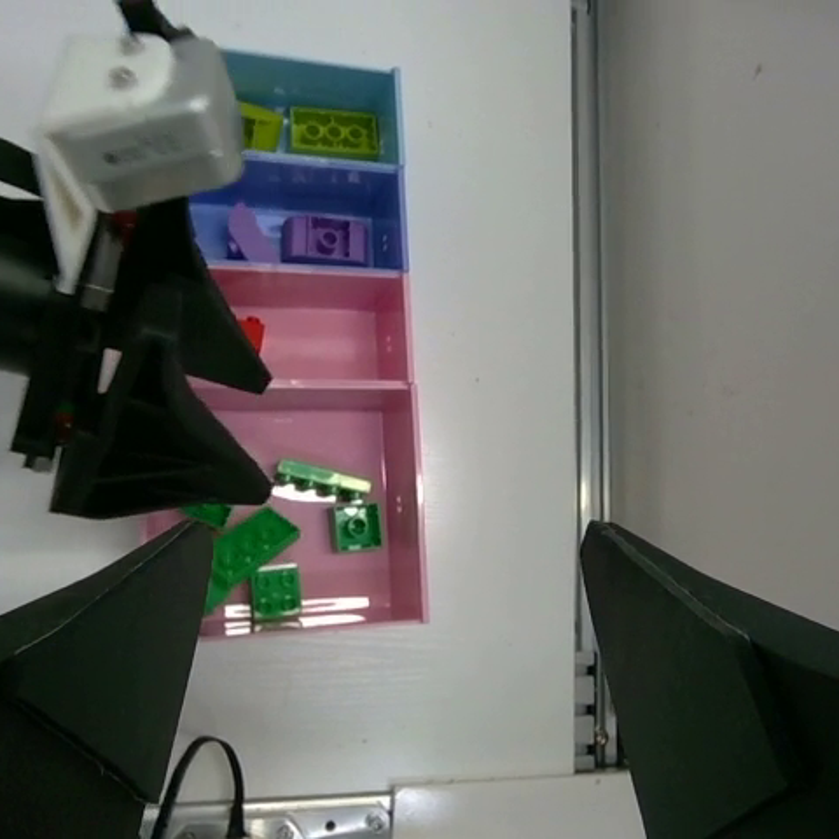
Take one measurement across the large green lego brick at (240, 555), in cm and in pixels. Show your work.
Real size ≈ 3.3 cm
Endpoints: (221, 533), (254, 572)
Size in pixels = √((254 − 221)² + (572 − 533)²) = 51 px
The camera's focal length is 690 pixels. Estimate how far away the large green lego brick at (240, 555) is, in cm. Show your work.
Distance from the camera = focal length × real size / size in pixels = 690 × 3.3 / 51 = 44.6 cm
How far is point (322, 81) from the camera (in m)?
0.474
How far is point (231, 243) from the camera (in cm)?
46.4
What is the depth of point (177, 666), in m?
0.124
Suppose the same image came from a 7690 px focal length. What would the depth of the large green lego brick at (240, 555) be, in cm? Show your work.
Distance from the camera = focal length × real size / size in pixels = 7690 × 3.3 / 51 = 497.6 cm
